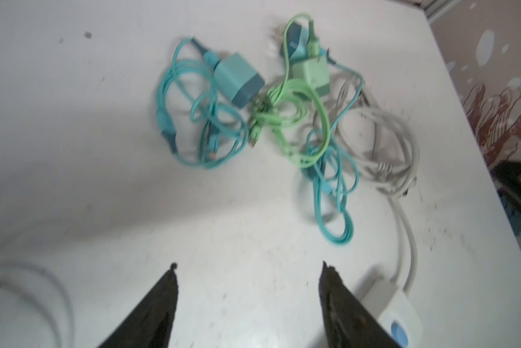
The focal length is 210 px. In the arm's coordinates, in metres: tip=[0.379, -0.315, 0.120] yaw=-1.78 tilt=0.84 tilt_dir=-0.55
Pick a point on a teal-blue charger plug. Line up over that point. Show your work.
Teal-blue charger plug: at (239, 81)
Going straight down, the gripper lands at: (203, 255)
Offset right in the picture ≈ 0.021 m
Offset up in the picture ≈ 0.158 m
Picture right, in the arm's axes = (cos(yaw), sin(yaw)) = (cos(-1.78), sin(-1.78)) = (-0.208, -0.978)
Picture up, in the arm's axes = (-sin(yaw), cos(yaw)) = (0.978, -0.208)
Move = offset right × picture right + offset up × picture up = 0.021 × (-0.208, -0.978) + 0.158 × (0.978, -0.208) = (0.150, -0.053) m
New position = tip + move = (0.379, -0.315) + (0.150, -0.053) = (0.529, -0.368) m
Length of the move = √(0.150² + (-0.053)²) = 0.159 m
Already lined up (within 0.02 m)? 0.159 ≥ 0.02, so no
